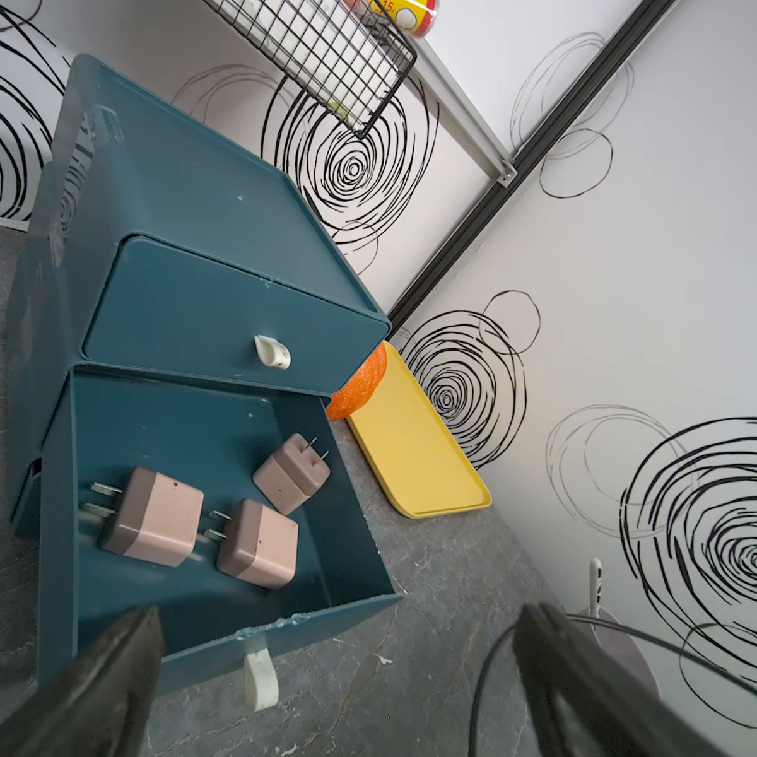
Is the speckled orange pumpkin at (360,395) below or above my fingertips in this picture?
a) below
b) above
b
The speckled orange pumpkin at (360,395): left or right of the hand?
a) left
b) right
b
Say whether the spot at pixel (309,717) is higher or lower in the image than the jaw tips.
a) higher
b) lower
b
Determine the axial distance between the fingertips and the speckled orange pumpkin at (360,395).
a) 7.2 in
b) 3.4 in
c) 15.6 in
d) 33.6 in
c
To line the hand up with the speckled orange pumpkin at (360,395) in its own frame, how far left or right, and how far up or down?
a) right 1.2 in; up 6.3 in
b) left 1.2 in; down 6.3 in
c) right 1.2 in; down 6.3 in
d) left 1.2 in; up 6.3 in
c
